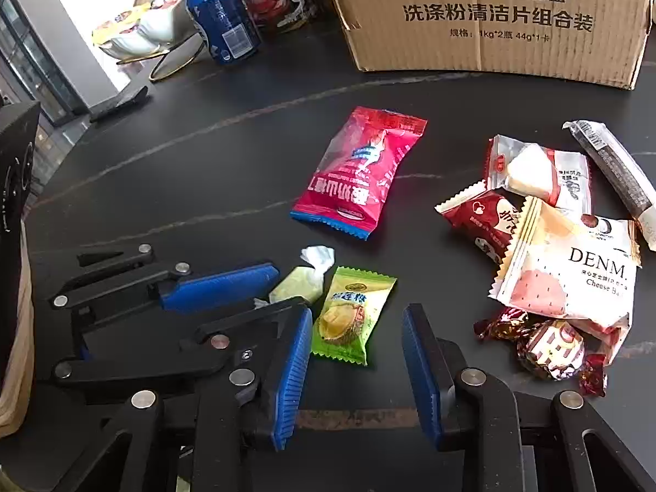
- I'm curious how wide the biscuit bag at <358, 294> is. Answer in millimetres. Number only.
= 24
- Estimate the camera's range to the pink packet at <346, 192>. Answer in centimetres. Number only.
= 16.9
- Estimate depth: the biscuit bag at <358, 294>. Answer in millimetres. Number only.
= 148
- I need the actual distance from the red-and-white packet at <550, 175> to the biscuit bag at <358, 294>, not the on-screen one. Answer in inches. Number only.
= 4.5
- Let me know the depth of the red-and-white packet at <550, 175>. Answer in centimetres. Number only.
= 15.2
